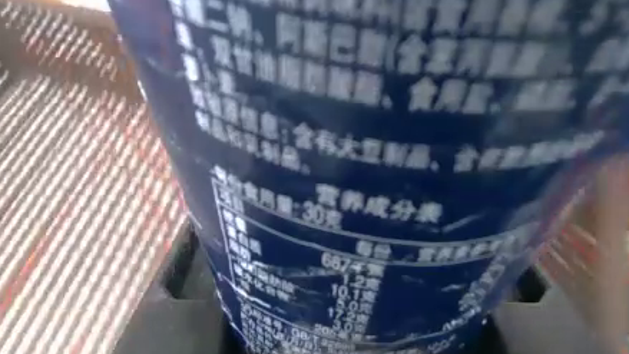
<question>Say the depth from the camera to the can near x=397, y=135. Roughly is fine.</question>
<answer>around 4 centimetres</answer>
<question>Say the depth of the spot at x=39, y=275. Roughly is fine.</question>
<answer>around 35 centimetres</answer>
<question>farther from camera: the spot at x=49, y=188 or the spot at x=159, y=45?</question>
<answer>the spot at x=49, y=188</answer>
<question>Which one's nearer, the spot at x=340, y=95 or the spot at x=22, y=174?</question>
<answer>the spot at x=340, y=95</answer>
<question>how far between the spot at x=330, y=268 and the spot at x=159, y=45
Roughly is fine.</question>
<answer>around 3 centimetres</answer>
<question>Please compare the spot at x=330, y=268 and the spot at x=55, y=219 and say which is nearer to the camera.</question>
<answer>the spot at x=330, y=268</answer>
